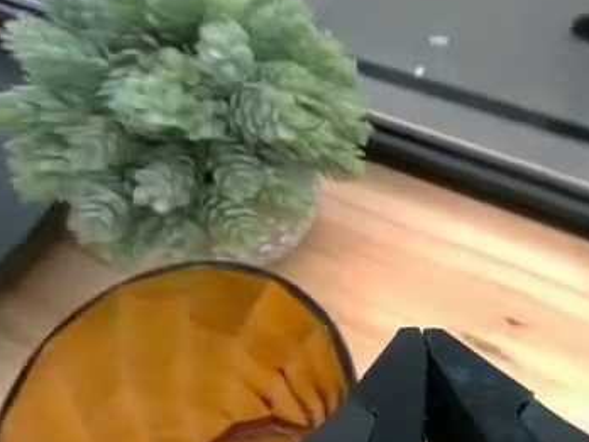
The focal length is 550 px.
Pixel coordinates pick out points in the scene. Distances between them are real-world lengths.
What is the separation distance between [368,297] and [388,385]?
206 mm

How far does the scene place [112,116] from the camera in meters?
0.221

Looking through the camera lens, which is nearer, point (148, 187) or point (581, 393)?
point (148, 187)

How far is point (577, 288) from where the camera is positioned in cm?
26.3

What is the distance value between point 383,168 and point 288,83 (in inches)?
5.16

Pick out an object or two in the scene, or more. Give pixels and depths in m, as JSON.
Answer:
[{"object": "black frame rail", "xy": [581, 200], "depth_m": 0.278}]

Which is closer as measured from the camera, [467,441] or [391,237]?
[467,441]

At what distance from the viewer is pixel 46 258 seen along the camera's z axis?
323mm

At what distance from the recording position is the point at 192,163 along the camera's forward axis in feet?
0.724

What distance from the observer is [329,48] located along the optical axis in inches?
9.40

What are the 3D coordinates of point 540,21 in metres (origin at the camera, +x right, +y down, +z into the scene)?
(0.811, -0.660, 1.742)

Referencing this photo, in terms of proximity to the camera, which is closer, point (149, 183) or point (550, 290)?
point (149, 183)

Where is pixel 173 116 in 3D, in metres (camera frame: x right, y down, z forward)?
(-0.040, -0.035, 0.197)

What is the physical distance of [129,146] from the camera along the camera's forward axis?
215 mm

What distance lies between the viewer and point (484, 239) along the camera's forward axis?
0.289m

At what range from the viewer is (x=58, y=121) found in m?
0.223

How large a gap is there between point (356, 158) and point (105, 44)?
0.350 ft

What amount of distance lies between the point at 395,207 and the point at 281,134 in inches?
5.09
